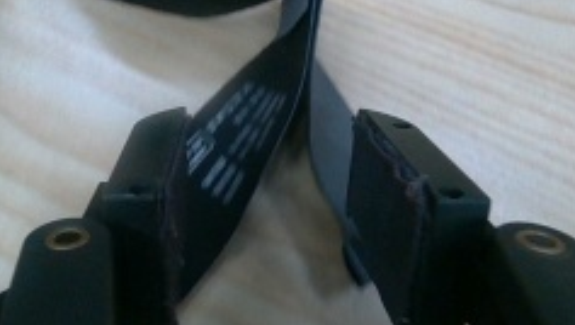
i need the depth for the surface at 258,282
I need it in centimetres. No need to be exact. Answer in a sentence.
The surface at 258,282 is at a depth of 13 centimetres.
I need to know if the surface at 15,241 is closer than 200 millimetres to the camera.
yes
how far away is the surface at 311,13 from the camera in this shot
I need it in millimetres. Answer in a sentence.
Looking through the camera, the surface at 311,13 is about 119 millimetres away.
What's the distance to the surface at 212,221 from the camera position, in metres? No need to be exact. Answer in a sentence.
The estimated depth of the surface at 212,221 from the camera is 0.13 metres.
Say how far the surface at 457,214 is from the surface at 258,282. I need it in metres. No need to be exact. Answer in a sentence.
The direct distance between the surface at 457,214 and the surface at 258,282 works out to 0.07 metres.
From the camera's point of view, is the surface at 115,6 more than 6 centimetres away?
yes
